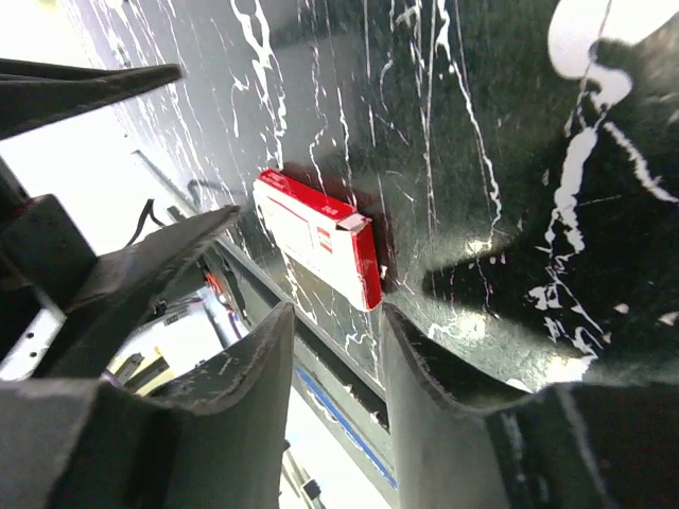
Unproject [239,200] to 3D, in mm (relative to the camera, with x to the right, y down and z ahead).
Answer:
(-71, -39, 282)

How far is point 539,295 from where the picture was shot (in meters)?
0.101

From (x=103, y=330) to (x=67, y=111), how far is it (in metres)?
0.083

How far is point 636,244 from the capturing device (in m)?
0.076

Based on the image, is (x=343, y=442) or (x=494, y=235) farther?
(x=343, y=442)

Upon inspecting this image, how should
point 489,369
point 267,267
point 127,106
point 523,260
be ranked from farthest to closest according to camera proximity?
1. point 127,106
2. point 267,267
3. point 489,369
4. point 523,260

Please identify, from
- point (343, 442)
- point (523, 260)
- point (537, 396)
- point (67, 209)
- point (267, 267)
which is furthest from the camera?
point (67, 209)

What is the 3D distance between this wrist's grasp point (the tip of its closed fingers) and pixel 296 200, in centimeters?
5.1

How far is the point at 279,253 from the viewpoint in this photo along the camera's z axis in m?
0.262

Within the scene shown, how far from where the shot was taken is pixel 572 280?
0.091m

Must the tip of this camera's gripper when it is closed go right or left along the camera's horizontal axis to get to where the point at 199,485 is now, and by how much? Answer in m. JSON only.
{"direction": "left", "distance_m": 0.018}

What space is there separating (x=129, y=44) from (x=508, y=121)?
0.344m

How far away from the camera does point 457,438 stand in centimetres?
5.6

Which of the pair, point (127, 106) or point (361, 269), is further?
point (127, 106)

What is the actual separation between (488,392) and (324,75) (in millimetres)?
106

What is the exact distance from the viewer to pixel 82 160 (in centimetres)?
65.0

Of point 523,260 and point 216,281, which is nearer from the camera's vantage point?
point 523,260

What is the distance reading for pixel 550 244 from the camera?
0.092m

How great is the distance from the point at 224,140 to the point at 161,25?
7.5 centimetres

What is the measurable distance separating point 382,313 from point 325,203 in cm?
4.9

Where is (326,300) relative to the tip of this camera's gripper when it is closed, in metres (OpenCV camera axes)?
(-0.008, 0.004, 0.084)

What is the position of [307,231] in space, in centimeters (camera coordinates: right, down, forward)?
(-1.5, -1.1, 17.3)

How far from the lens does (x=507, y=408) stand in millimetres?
42

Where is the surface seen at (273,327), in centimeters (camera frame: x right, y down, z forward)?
(-2.0, 1.9, 11.6)

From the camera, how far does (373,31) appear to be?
10.5 centimetres

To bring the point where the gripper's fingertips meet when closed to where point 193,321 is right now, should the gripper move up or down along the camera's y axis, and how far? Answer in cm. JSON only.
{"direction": "down", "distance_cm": 10.9}

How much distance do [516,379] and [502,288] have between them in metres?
0.033
